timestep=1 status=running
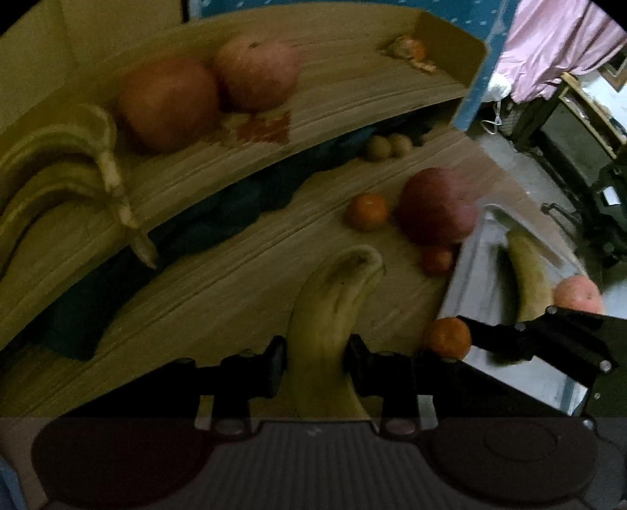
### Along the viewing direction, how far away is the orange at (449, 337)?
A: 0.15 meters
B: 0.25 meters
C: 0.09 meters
A

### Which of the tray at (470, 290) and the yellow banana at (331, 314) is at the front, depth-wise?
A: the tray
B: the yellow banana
B

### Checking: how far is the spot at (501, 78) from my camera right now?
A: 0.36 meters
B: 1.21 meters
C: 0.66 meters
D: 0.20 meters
B

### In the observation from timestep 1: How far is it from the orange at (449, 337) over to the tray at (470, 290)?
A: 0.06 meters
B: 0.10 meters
B

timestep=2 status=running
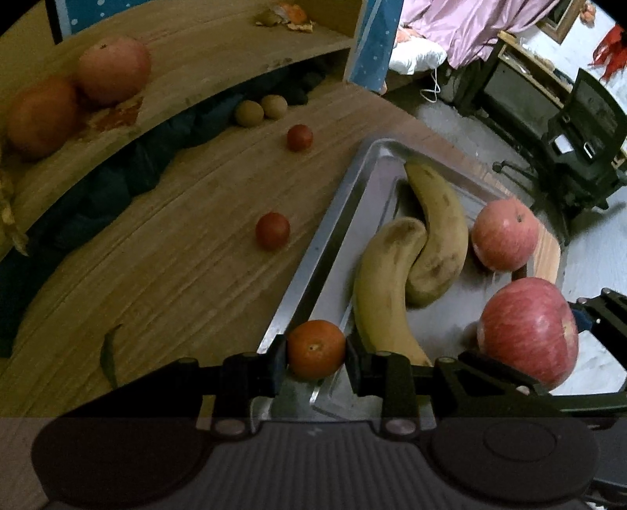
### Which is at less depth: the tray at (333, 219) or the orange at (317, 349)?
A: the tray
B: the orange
B

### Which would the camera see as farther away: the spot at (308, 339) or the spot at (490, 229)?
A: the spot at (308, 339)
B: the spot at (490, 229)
B

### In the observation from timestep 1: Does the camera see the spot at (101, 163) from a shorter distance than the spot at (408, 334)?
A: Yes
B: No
A

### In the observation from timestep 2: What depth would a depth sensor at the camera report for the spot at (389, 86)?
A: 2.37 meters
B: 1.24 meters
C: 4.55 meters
B

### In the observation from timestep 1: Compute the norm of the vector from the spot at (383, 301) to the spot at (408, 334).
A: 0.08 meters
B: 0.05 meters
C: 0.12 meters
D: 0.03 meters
D

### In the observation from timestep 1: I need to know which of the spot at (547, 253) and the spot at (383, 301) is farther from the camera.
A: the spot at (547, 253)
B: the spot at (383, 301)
A

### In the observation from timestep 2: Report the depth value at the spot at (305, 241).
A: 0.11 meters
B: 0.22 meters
B

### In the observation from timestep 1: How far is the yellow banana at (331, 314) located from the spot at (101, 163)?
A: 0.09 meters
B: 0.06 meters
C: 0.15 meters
C

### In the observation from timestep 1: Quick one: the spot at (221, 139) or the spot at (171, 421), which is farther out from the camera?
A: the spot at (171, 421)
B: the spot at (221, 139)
B

